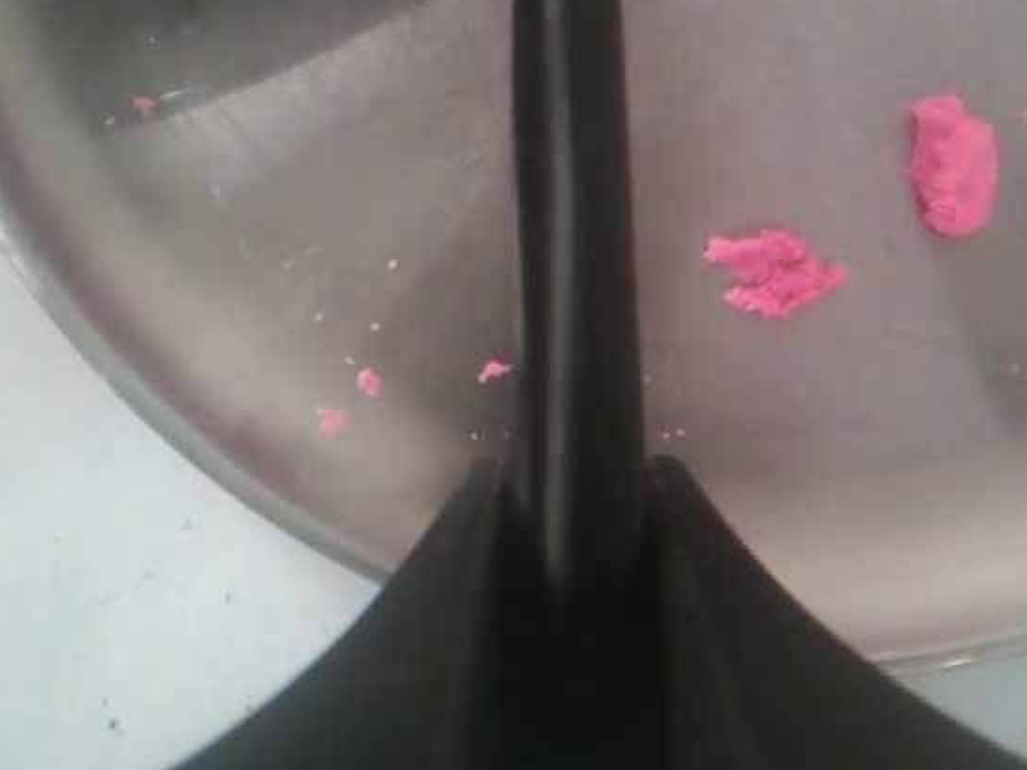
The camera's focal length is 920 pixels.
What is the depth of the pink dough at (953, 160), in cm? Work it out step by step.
Actual size ≈ 2.1 cm
Endpoints: (953, 94), (953, 235)
Size in the image = 235 − 94 = 141 px
Distance from the camera = focal length × actual size / size in the image = 920 × 2.1 / 141 = 13.7 cm
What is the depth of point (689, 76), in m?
0.143
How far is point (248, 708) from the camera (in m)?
0.146
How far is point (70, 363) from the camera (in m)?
0.144
